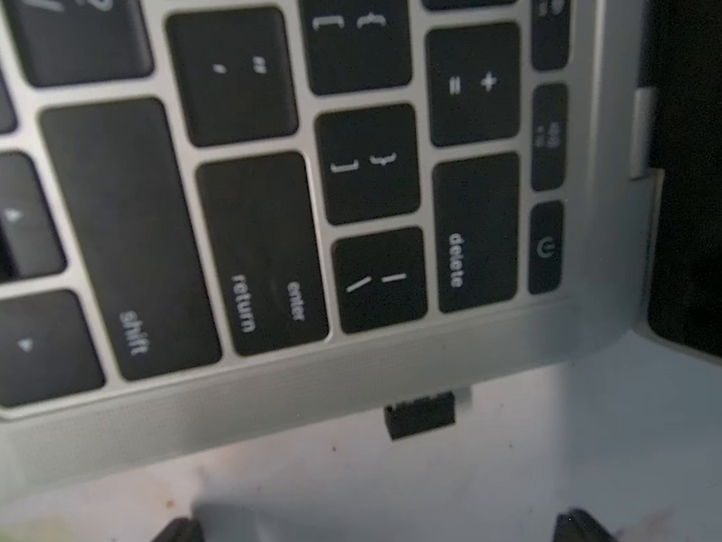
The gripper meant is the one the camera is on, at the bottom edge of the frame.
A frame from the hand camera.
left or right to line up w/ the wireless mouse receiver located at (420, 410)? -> right
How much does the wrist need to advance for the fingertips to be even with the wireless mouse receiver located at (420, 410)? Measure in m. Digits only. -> 0.012
